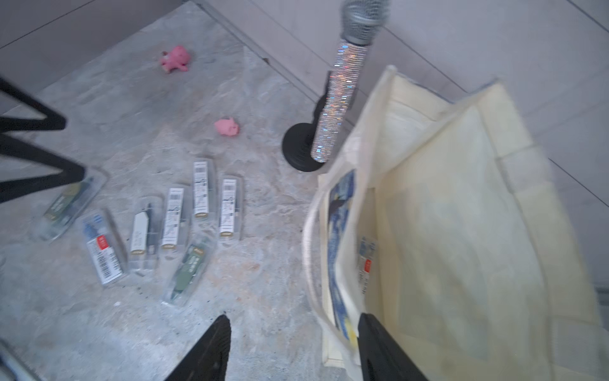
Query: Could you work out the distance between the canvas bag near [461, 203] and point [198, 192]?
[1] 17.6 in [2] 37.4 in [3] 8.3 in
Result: 1
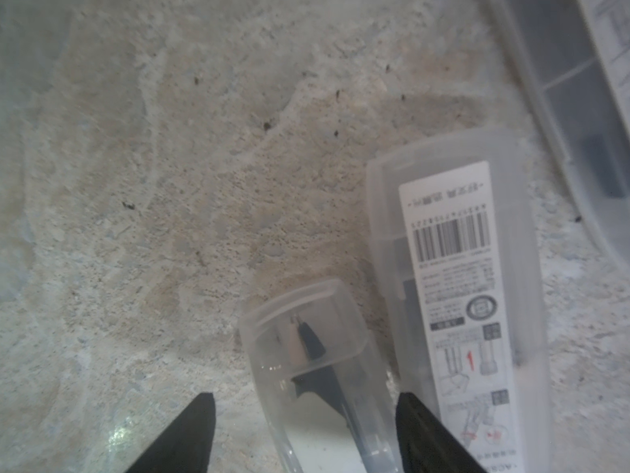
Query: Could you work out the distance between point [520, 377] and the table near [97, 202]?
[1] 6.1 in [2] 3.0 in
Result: 1
